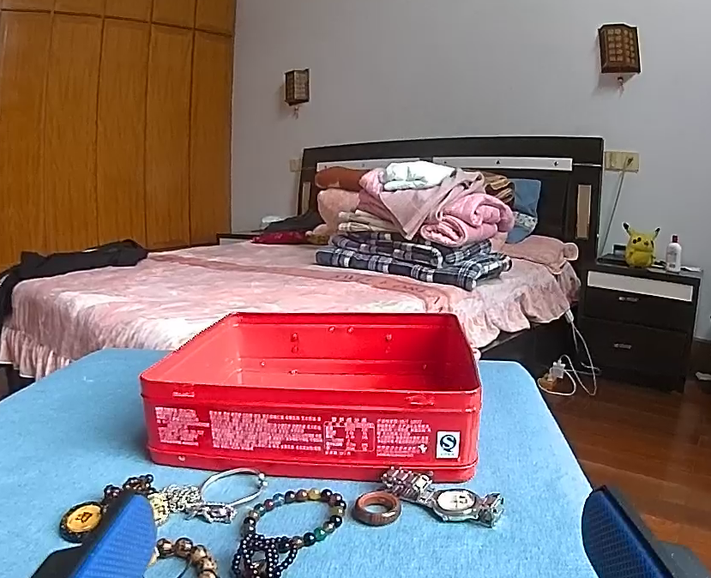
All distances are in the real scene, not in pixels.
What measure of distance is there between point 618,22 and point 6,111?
11.283ft

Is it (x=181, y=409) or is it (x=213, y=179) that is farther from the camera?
(x=213, y=179)

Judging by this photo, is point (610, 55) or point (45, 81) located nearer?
point (610, 55)

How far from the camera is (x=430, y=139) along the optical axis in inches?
112.27

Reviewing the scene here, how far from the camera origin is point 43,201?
9.563ft

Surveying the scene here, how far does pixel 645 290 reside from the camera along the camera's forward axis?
1.861 m

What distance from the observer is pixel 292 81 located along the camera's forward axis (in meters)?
3.431

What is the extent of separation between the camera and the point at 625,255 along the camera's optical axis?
219.4cm

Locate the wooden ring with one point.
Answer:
[377,508]

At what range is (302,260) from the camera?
2.031 m

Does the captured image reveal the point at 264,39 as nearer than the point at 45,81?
No

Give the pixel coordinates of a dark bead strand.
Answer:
(275,570)

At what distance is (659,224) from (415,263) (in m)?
1.346

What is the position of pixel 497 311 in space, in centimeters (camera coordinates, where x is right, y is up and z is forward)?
(46.1, -7.0, 167.0)

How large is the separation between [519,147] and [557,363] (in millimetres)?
1142

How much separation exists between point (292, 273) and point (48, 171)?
2.283 meters

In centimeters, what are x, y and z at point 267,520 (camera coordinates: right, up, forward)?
(-5.5, -14.1, 29.8)

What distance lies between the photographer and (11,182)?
272.3cm

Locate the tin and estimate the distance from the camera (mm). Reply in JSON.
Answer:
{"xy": [314, 416], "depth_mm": 341}

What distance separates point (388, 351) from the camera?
560 mm
